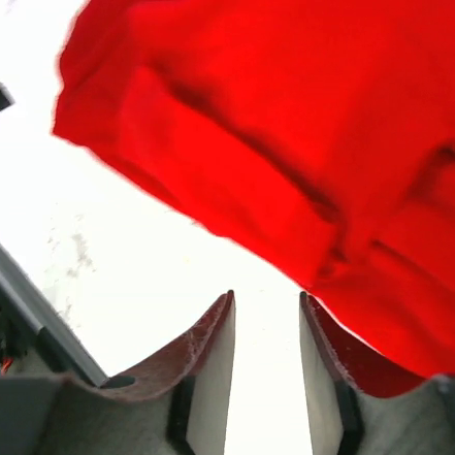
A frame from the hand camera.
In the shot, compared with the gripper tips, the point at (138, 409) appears lower.
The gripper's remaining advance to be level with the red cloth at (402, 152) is 64 millimetres.
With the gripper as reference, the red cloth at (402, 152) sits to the right.
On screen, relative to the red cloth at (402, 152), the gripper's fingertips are lower.
